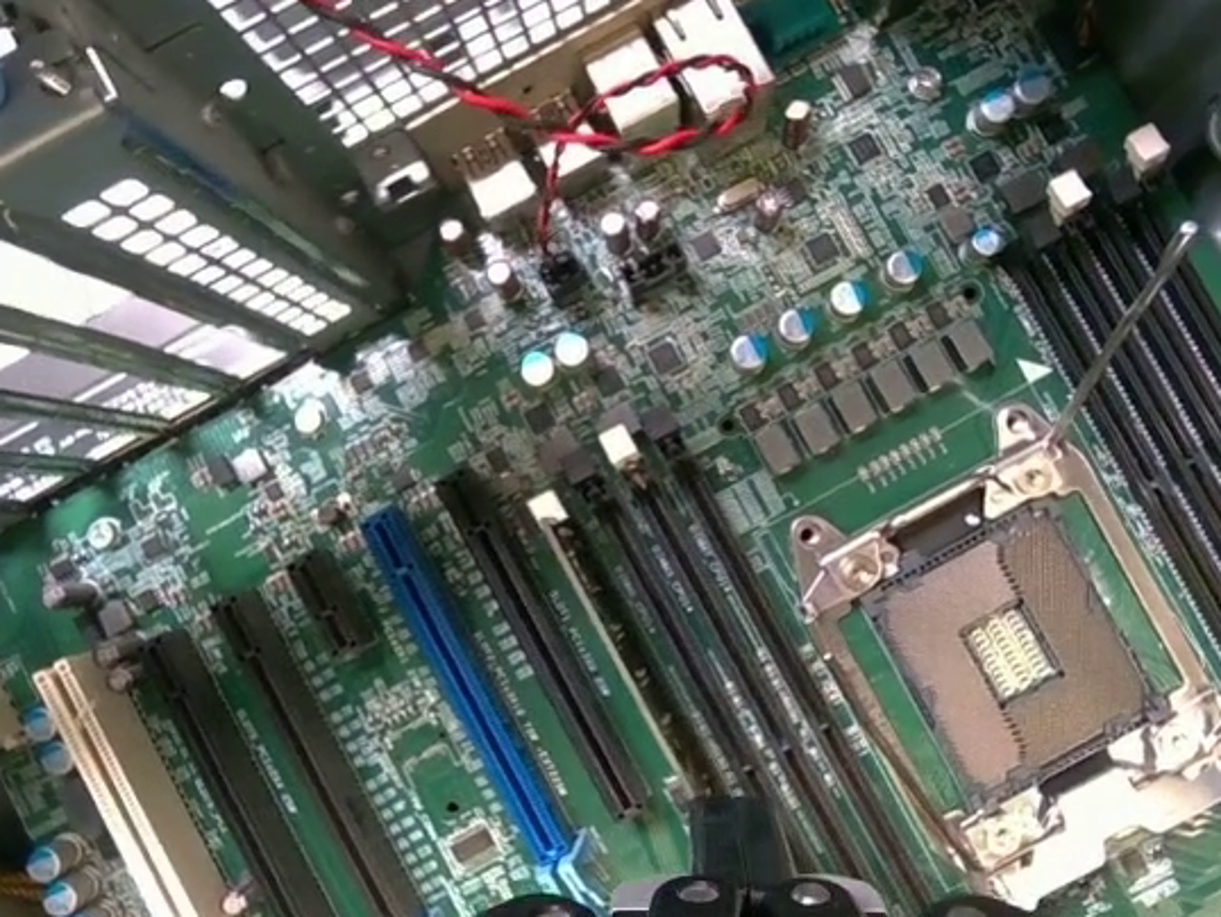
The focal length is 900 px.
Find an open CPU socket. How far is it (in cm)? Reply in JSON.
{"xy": [1011, 663], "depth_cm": 21.2}
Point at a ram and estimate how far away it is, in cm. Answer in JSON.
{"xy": [627, 648], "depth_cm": 21.0}
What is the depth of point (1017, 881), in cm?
20.2
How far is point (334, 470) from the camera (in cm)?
21.9
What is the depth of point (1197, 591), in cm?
20.6
